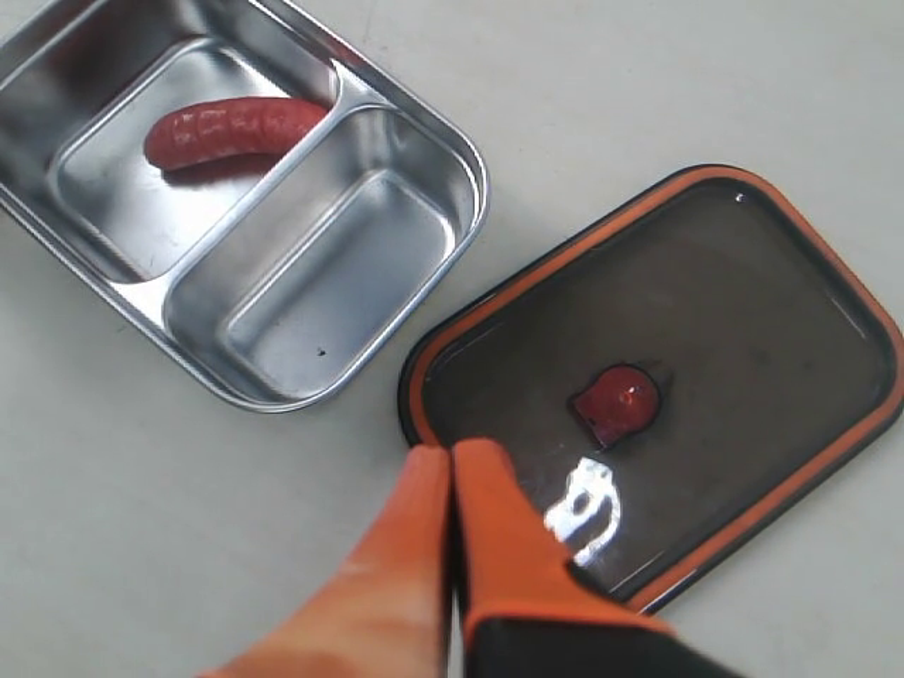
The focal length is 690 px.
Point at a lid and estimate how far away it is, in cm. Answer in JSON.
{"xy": [680, 370], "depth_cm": 34.3}
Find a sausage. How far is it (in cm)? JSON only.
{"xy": [246, 126], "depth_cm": 35.3}
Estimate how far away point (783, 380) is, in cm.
34.2
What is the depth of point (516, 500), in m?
0.09
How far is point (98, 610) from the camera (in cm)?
31.3
